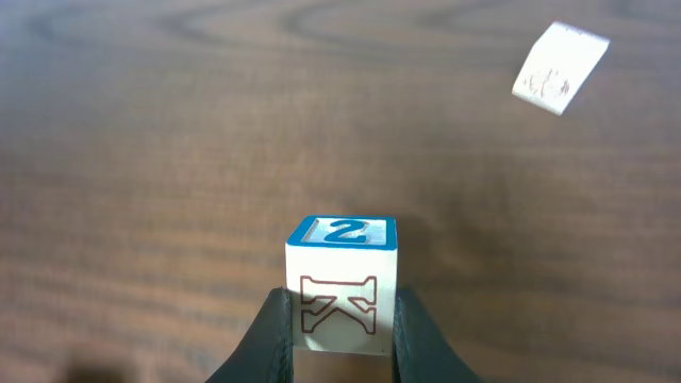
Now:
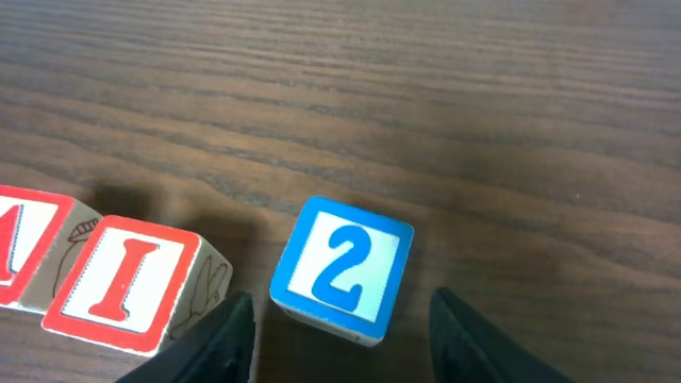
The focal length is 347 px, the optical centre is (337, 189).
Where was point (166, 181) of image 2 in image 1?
[140, 355]
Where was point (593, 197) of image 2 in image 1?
[547, 342]
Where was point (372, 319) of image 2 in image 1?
moved
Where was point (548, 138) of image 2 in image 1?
[501, 277]
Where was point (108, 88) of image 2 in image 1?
[85, 251]
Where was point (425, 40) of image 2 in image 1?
[382, 174]
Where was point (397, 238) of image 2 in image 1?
moved
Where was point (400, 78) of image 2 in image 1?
hidden
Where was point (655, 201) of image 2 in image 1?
[606, 342]
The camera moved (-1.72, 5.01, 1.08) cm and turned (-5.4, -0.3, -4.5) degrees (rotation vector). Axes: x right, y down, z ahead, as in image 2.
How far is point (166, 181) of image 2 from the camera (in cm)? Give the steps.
Match in image 1: (140, 355)
Lens distortion: small
Corrected for the turn = (140, 355) rotated by (5.4, 0.3, 4.5) degrees = (139, 301)
Disparity in y = 301 - 181 = 120 px
Pixels from centre = 301 - 189 = 112 px
Depth = (focal length · move down - pixels from centre · move ahead) / disparity = (347 · 5.01 - 112 · 1.08) / 120 = (1738.47 - 120.96) / 120 = 1617.51 / 120 = 13.5 cm
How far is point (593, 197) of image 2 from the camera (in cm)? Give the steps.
Match in image 1: (547, 342)
Lens distortion: small
Corrected for the turn = (547, 342) rotated by (5.4, 0.3, 4.5) degrees = (530, 320)
Disparity in y = 320 - 197 = 123 px
Pixels from centre = 320 - 189 = 131 px
Depth = (focal length · move down - pixels from centre · move ahead) / disparity = (347 · 5.01 - 131 · 1.08) / 123 = (1738.47 - 141.48) / 123 = 1596.99 / 123 = 13.0 cm
